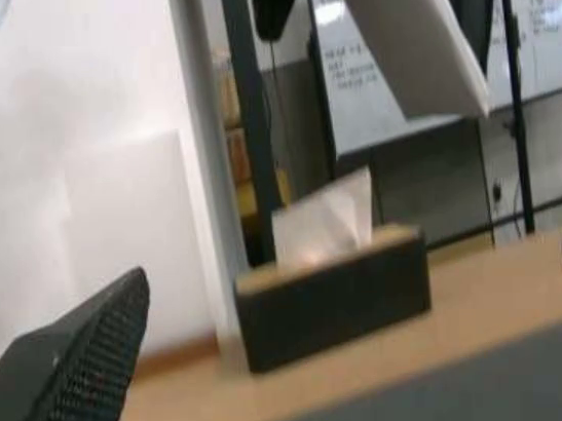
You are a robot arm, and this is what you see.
**Question:** I need to know which of the spot at (471, 6) and the spot at (293, 225) is farther from the camera.
(a) the spot at (471, 6)
(b) the spot at (293, 225)
**Answer:** a

**Question:** Give me the difference in range between the spot at (544, 162) and the spot at (103, 220), the first being farther.
(a) 232.2 cm
(b) 437.5 cm
**Answer:** a

**Question:** Report the depth value at the spot at (298, 93).
(a) 599.8 cm
(b) 275.8 cm
**Answer:** b

**Question:** Work out how far the spot at (178, 174) is from the camera's viewpoint.
(a) 110.2 cm
(b) 44.7 cm
(c) 70.2 cm
(d) 28.5 cm
**Answer:** c

**Question:** the depth at the spot at (507, 291)?
(a) 25.6 cm
(b) 5.3 cm
(c) 56.1 cm
(d) 11.7 cm
**Answer:** c

**Question:** Could you work out the distance between the spot at (507, 291) and the spot at (103, 220)?
(a) 52.1 cm
(b) 98.2 cm
**Answer:** a

**Question:** Work out how far the spot at (293, 225) is from the spot at (178, 174).
(a) 27.5 cm
(b) 39.5 cm
(c) 19.2 cm
(d) 56.7 cm
**Answer:** c

